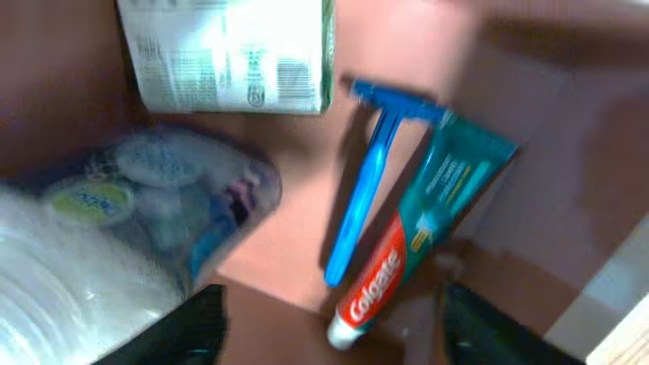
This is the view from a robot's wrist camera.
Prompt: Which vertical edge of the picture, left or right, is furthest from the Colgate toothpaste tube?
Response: left

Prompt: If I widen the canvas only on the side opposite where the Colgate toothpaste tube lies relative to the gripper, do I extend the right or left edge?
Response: left

